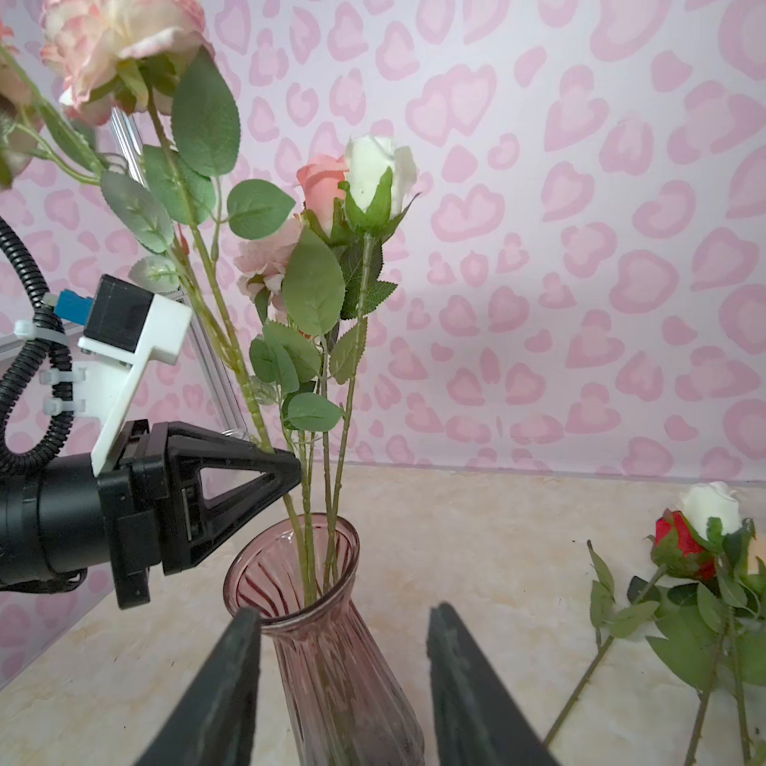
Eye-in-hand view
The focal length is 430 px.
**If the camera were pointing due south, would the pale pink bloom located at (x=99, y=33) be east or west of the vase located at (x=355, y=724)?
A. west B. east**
B

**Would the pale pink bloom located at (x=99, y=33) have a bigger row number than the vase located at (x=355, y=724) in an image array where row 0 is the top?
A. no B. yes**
A

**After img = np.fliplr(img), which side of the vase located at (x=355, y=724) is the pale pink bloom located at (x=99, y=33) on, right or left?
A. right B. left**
A

